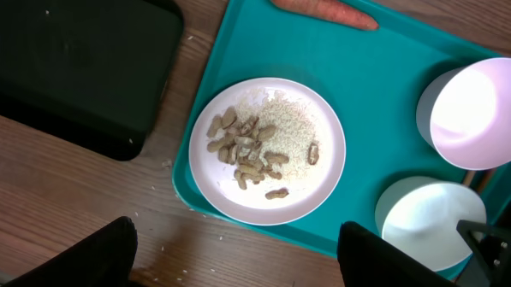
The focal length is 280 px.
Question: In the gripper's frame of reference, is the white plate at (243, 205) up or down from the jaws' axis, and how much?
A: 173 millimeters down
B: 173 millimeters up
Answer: A

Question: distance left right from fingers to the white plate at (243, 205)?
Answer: 7 millimeters to the right

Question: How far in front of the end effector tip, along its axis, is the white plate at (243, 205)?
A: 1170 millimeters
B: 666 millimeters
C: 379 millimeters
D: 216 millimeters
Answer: D

